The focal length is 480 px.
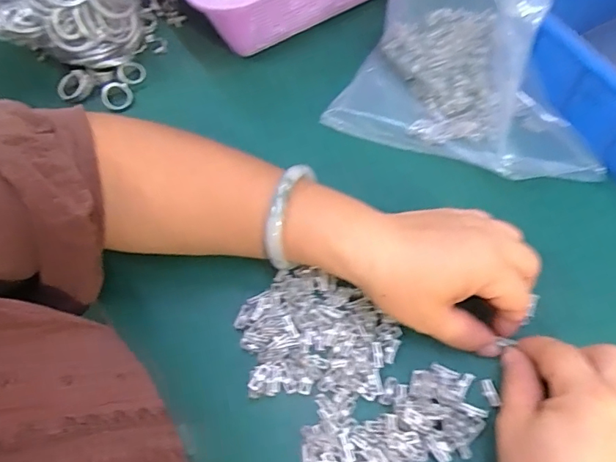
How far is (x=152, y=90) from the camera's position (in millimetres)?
429

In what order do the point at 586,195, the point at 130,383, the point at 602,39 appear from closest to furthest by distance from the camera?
the point at 130,383 → the point at 586,195 → the point at 602,39

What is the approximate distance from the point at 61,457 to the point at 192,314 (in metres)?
0.126

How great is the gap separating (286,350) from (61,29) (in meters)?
0.321

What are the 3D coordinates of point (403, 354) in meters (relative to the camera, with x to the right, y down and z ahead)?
(0.061, 0.079, 0.308)

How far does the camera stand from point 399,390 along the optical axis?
0.296 m

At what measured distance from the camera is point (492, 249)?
26.6cm

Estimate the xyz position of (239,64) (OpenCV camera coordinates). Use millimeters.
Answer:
(-62, -151, 437)

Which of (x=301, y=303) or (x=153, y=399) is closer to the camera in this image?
(x=153, y=399)

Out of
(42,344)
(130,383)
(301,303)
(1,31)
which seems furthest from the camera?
(1,31)

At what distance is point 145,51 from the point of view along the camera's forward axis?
0.445 meters

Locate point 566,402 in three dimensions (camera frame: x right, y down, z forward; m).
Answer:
(0.127, 0.084, 0.236)

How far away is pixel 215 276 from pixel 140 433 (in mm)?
115

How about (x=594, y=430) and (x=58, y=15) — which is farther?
(x=58, y=15)

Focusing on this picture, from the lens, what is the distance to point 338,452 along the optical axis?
0.914 ft

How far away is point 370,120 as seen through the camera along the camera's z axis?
15.33 inches

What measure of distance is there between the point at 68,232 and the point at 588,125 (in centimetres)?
37.3

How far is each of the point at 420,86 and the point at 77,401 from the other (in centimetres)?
33.9

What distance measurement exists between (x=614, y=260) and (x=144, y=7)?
463 mm

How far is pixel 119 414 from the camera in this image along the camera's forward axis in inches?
9.97

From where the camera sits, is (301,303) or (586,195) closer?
(301,303)

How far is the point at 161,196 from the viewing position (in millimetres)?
294

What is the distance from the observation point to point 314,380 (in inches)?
11.79
